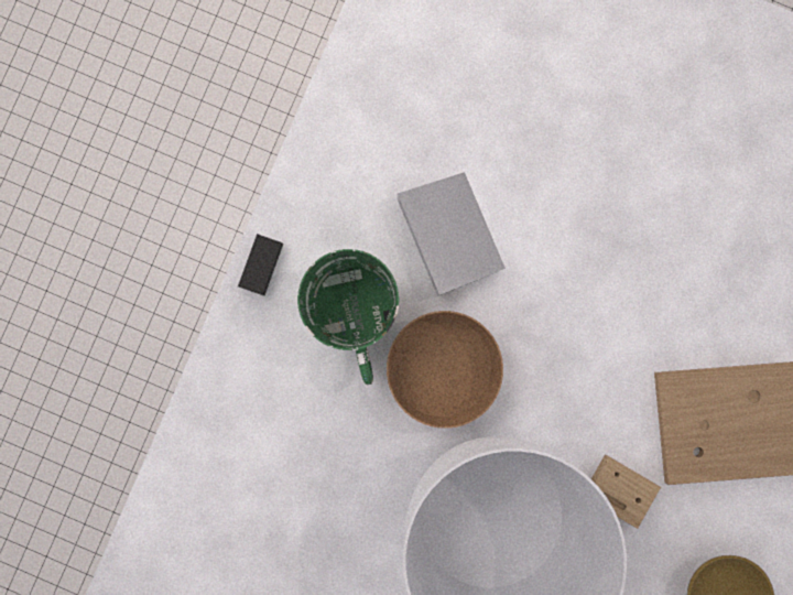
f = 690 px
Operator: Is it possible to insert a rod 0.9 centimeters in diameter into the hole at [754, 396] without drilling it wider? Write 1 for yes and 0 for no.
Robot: 1
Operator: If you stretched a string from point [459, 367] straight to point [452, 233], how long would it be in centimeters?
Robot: ~14.4 centimeters
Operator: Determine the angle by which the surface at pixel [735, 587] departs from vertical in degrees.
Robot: ~89°
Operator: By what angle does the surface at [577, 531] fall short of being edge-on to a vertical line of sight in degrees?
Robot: ~11°
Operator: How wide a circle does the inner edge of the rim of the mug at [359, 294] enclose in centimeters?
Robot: ~9.3 centimeters
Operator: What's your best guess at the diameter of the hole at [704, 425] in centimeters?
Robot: ~1.1 centimeters
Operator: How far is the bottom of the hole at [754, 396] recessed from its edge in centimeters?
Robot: ~0.4 centimeters
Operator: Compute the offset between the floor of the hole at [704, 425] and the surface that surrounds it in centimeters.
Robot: ~0.4 centimeters
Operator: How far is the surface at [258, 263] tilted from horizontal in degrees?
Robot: ~0°
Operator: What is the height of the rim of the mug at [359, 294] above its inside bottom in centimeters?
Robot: ~8.8 centimeters
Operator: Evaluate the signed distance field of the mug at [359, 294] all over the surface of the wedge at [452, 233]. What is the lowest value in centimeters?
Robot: ~4.3 centimeters
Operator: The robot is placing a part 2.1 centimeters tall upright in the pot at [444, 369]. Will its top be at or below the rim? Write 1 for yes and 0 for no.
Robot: 1
